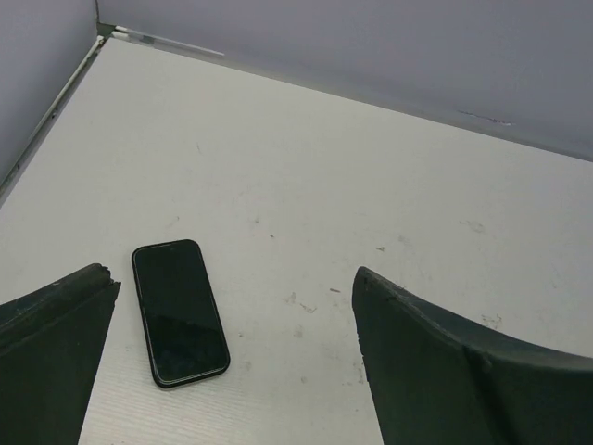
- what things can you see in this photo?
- there's a flat black rectangle with rounded corners that looks like a phone, a scuffed white surface, grey walls around it and two dark gripper fingers.
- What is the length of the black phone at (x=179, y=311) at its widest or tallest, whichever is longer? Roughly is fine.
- 15 cm
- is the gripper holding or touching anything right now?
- no, the fingers are open and don't seem to be holding anything.
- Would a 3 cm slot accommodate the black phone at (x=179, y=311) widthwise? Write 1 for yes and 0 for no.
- 0
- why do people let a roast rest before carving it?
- resting helps the meat hold on to its juices, so less runs out when you cut it.
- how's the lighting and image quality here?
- the light is soft and a bit dim, but the picture is clear enough to see small marks on the surface.
